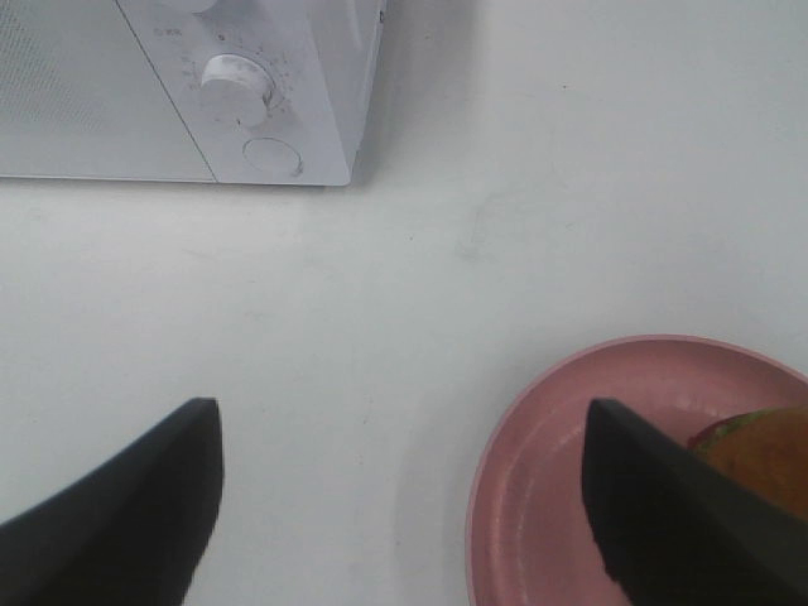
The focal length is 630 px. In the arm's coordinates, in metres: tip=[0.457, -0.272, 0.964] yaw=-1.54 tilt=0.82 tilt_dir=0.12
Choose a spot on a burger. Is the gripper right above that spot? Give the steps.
Burger: at (765, 446)
Going straight down, the gripper lands at: (433, 533)
Error right in the picture ≈ 0.129 m
Error up in the picture ≈ 0.023 m
Picture right, in the arm's axes = (cos(yaw), sin(yaw)) = (cos(-1.54), sin(-1.54)) = (0.031, -1.000)
Picture up, in the arm's axes = (-sin(yaw), cos(yaw)) = (1.000, 0.031)
Move = error right × picture right + error up × picture up = 0.129 × (0.031, -1.000) + 0.023 × (1.000, 0.031) = (0.027, -0.128) m
Goal = tip + move = (0.457, -0.272) + (0.027, -0.128) = (0.484, -0.400) m
Length of the move = √(0.027² + (-0.128)²) = 0.131 m
Lined up (within 0.02 m)? 0.131 ≥ 0.02, so no
